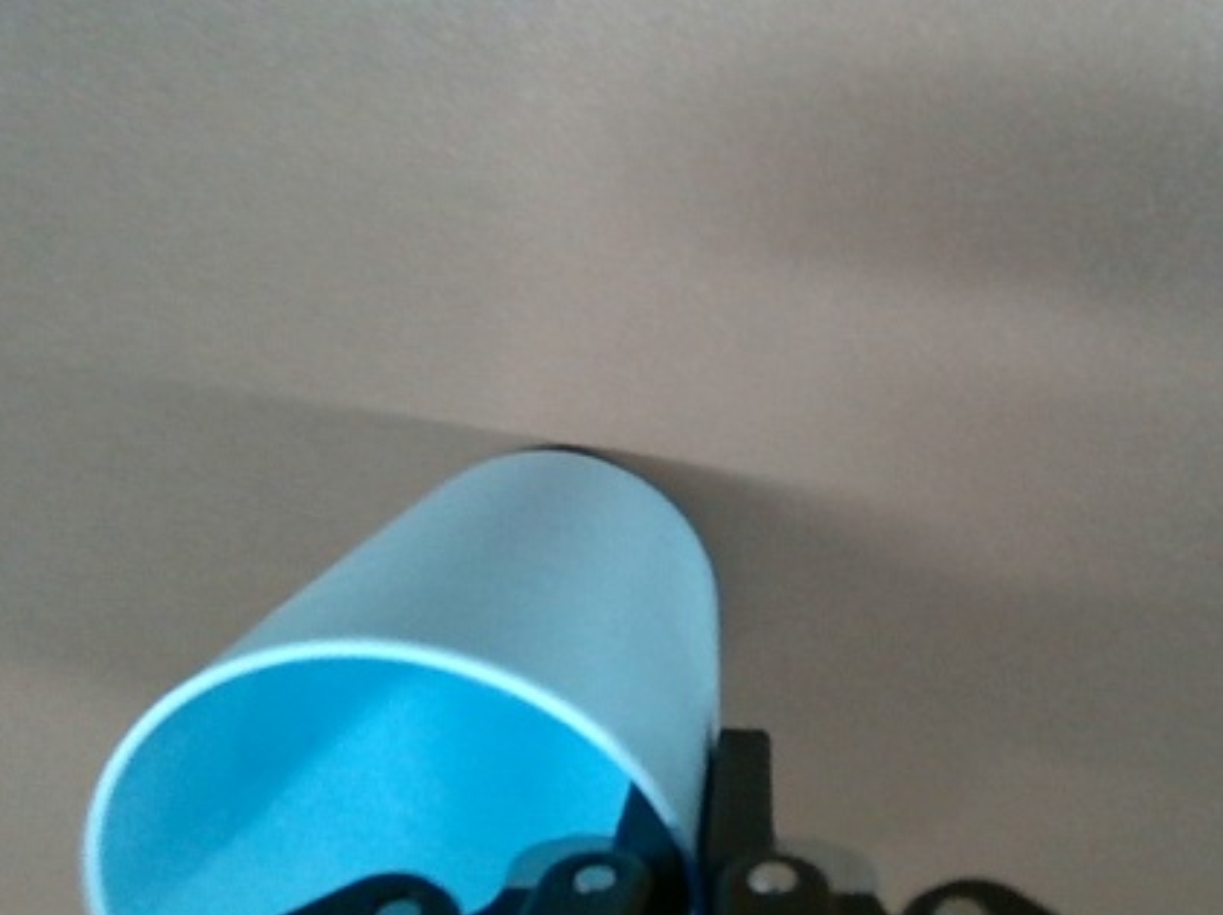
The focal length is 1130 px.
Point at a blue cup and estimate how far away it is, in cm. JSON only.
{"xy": [457, 704], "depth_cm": 20.3}
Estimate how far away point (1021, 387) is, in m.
0.191
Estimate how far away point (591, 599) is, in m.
0.147
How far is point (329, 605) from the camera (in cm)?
13.4
